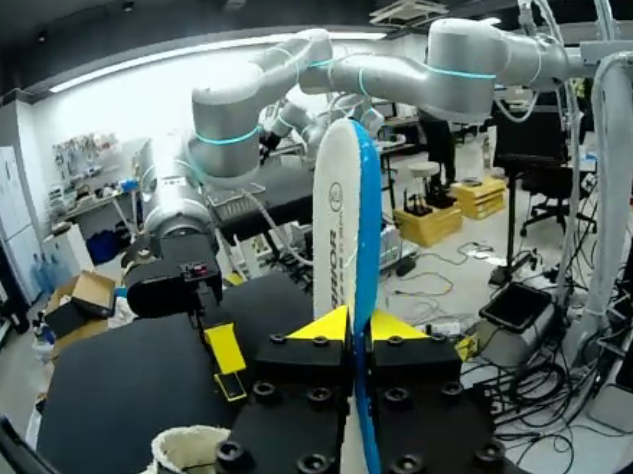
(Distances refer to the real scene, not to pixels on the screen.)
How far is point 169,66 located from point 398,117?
4318mm

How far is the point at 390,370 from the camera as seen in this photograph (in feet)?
0.25

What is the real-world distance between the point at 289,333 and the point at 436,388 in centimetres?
49.5

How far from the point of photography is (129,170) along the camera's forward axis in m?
3.94

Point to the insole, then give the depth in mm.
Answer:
[355,222], 107 mm

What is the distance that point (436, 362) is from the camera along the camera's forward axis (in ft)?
0.25

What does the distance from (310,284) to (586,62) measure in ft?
6.08

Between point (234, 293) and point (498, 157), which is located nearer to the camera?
point (234, 293)

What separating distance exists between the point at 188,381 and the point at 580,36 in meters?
7.00

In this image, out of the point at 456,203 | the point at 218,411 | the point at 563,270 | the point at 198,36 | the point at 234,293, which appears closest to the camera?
the point at 218,411

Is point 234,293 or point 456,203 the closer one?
point 234,293

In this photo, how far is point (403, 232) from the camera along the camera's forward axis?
2.38 metres

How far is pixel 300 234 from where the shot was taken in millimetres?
2267

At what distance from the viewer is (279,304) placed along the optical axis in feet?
2.08

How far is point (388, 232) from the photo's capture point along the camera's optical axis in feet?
6.36

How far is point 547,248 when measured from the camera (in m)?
1.72

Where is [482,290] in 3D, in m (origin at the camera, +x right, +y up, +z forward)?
(0.965, -0.344, 1.602)

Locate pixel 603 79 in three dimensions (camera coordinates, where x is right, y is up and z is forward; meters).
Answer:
(0.663, 0.350, 0.397)
